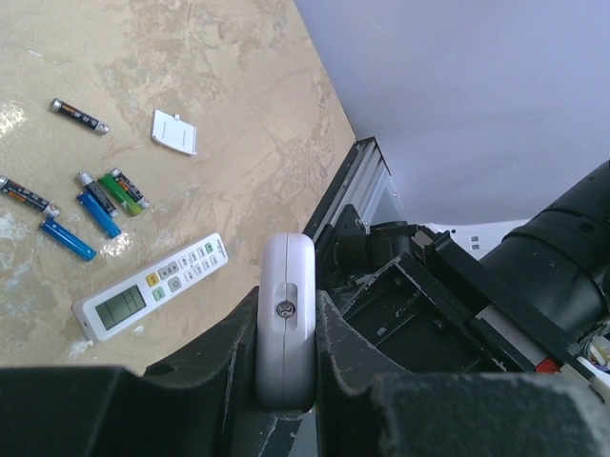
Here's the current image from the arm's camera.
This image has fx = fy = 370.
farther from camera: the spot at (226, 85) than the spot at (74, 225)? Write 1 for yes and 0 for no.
1
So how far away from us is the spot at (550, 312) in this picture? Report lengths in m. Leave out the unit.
0.160
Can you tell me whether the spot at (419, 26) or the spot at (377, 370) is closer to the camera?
spot at (377, 370)
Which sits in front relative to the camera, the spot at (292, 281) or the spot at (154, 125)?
spot at (292, 281)
